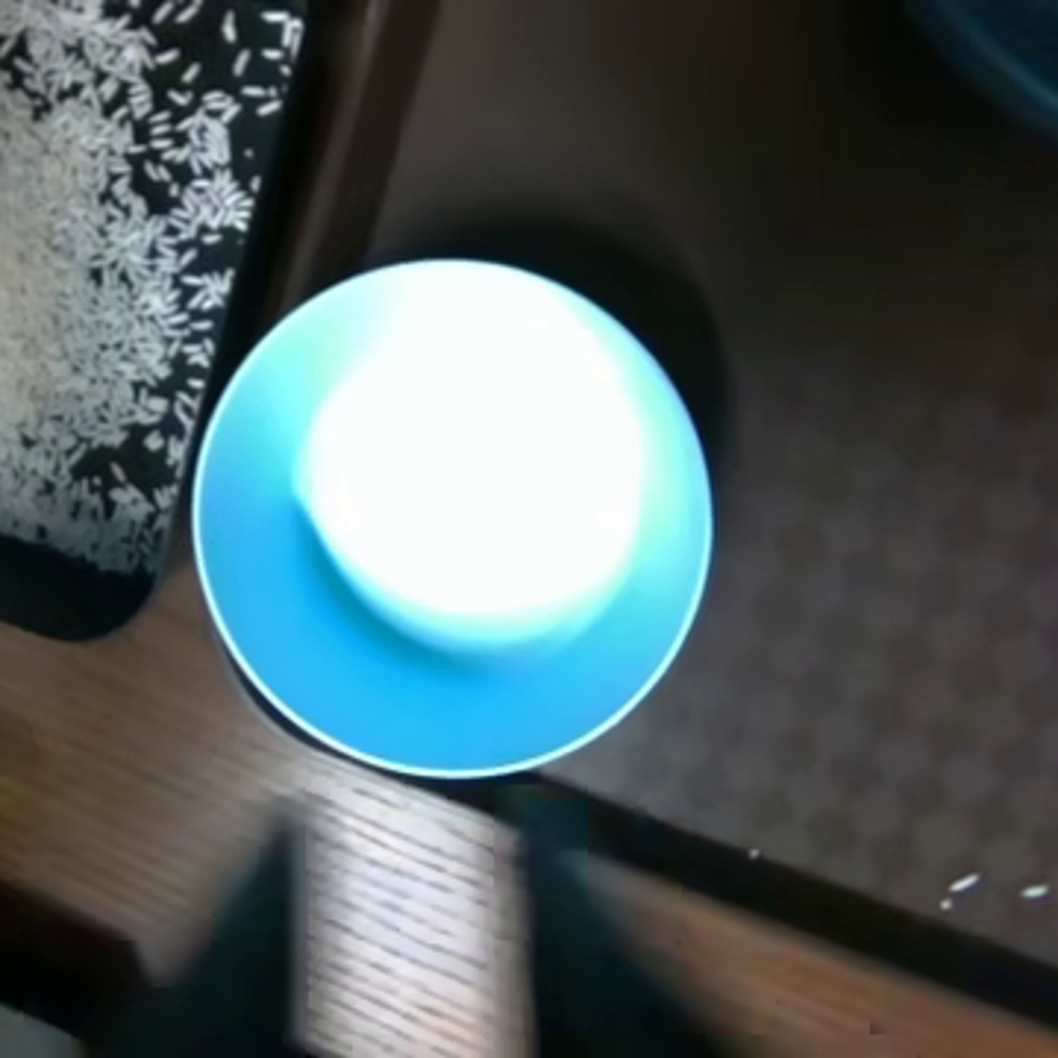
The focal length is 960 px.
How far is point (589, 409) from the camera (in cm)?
24.9
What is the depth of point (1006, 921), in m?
0.25
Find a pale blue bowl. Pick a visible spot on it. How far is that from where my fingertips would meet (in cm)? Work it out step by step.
Where the fingertips would meet: pixel (388, 874), depth ≈ 9.5 cm
Pale blue bowl: pixel (442, 715), depth ≈ 24.6 cm
Ahead = object depth − fingertip depth = 24.6 − 9.5 = 15.1 cm
Right of the fingertips ≈ 1.4 cm
Down from the fingertips ≈ 1.4 cm
Straight-line distance = √(ahead² + right² + down²) = √(15.1² + 1.4² + 1.4²) = 15.2 cm
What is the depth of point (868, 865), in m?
0.26
